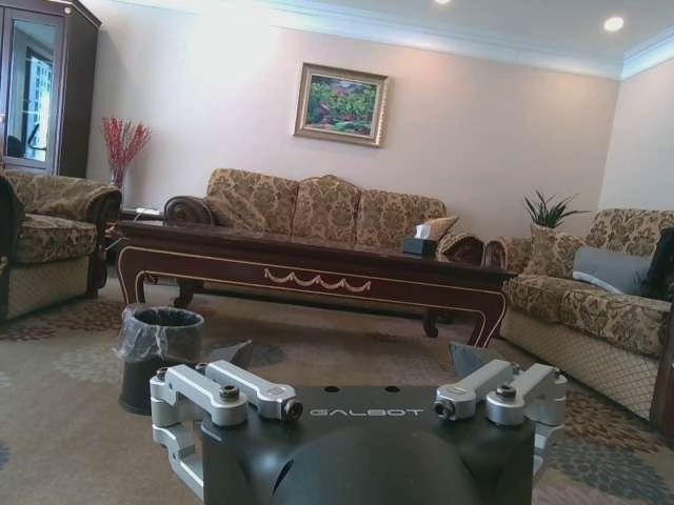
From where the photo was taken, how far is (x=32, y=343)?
1595mm

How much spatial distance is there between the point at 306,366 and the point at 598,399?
4.209 feet

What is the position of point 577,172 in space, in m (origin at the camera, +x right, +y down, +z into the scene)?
(2.360, -0.799, 3.928)

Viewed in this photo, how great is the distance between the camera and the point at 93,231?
2.136 metres

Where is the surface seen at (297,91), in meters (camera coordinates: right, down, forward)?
(-0.309, -1.490, 3.734)

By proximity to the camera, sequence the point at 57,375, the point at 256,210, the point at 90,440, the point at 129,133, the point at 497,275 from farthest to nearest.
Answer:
1. the point at 129,133
2. the point at 256,210
3. the point at 497,275
4. the point at 57,375
5. the point at 90,440

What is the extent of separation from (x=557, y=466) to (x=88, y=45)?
426.1cm

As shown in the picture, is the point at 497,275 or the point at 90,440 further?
the point at 497,275

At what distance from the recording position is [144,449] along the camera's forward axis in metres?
1.012

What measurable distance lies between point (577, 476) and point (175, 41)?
4.115 m

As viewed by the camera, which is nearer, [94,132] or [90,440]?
[90,440]

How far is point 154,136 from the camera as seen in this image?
3.698m

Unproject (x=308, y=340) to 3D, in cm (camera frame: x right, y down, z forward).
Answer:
(-12.2, 44.3, 215.0)

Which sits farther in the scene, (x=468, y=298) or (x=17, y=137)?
(x=17, y=137)

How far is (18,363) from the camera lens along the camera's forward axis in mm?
1408

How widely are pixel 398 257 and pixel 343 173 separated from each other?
7.283ft

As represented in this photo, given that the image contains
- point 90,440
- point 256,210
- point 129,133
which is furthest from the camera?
point 129,133

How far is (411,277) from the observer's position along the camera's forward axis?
1785mm

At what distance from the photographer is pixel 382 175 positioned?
3.841 meters

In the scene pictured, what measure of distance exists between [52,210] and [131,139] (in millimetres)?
1669

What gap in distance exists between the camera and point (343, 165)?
381.7 cm

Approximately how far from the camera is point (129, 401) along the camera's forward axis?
119.5 cm

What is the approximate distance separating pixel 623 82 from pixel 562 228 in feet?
4.908
